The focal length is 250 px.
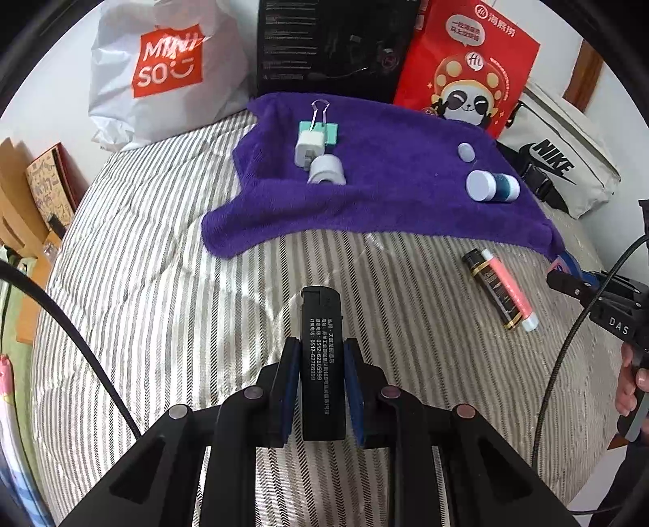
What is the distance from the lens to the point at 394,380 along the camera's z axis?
0.460ft

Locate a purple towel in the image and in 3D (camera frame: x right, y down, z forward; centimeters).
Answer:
[385,203], at (4.7, -5.7, 17.1)

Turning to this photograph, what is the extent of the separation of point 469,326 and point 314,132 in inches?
8.69

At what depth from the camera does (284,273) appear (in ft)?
0.56

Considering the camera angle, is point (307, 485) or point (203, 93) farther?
point (203, 93)

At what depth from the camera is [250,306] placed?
155 mm

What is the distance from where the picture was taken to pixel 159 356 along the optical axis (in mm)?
129

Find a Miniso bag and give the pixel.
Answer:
(162,77)

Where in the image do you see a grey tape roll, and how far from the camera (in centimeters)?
(326, 170), 17.7 centimeters

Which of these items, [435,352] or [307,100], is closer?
[435,352]

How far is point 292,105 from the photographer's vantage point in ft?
0.84

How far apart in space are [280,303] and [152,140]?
29.5 cm

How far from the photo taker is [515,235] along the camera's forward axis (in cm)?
19.9

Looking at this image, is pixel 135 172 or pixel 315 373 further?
pixel 135 172

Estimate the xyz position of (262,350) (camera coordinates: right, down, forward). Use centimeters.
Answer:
(-3.5, 4.1, 14.2)

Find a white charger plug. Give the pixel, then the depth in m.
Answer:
(308,147), 0.203 m

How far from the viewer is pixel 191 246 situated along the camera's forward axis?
6.83 inches

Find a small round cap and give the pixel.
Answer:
(466, 152)

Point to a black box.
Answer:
(332, 44)

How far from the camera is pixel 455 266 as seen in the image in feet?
0.62

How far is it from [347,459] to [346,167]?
0.793ft

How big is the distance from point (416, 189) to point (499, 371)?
7.26 inches

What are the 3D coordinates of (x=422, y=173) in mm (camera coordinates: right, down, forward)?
(113, -121, 243)
